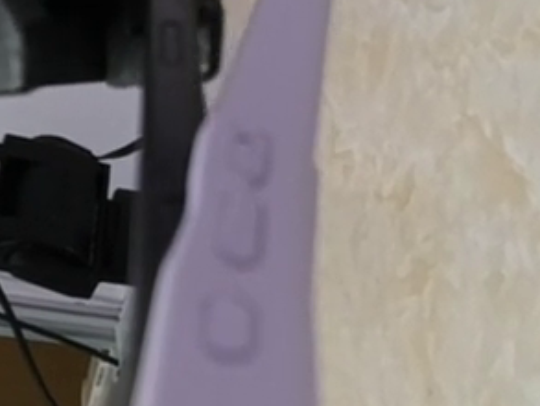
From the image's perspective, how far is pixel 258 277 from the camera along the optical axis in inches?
2.90

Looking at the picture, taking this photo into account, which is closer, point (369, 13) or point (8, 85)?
point (8, 85)

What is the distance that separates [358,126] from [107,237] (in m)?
0.234

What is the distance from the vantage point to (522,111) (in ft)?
0.933

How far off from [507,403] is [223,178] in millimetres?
206

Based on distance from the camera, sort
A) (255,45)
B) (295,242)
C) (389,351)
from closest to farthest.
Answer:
(295,242)
(255,45)
(389,351)

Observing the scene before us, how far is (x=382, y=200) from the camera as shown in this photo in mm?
376

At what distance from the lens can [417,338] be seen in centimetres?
32.9

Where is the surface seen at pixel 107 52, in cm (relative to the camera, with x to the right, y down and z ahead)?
(-4.3, -4.0, 24.7)

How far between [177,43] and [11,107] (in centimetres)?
69.8

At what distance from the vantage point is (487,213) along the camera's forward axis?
29.7 cm

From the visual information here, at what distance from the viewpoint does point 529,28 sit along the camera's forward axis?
28.6 centimetres

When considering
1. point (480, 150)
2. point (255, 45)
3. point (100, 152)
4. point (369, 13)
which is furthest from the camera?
point (100, 152)

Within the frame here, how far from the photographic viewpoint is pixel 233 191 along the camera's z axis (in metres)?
0.084

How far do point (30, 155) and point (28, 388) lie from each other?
1250 mm

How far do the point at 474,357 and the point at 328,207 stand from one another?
0.153m

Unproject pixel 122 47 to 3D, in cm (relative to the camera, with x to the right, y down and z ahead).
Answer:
(-3.7, -3.9, 23.2)

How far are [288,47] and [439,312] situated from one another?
0.704 feet

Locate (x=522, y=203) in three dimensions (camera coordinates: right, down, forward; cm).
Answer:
(7.5, 0.1, 27.8)

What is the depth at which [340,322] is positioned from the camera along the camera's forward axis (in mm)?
400

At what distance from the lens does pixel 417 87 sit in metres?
0.358
